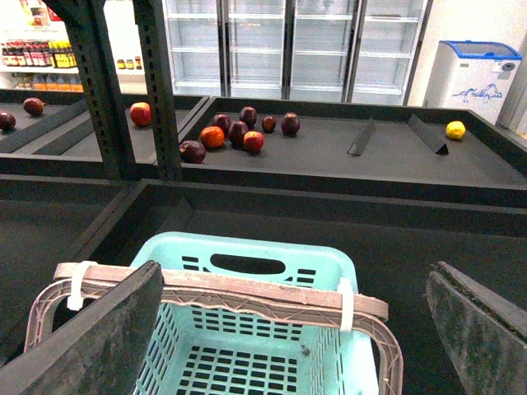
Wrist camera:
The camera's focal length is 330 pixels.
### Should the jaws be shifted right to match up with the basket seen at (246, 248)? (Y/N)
N

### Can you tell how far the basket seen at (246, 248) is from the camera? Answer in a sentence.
Relative to the camera, the basket seen at (246, 248) sits at a depth of 46.5 centimeters.

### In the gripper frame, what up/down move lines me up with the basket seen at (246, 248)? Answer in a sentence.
In the gripper frame, the vertical correction needed to align with the basket seen at (246, 248) is 22.0 centimeters down.

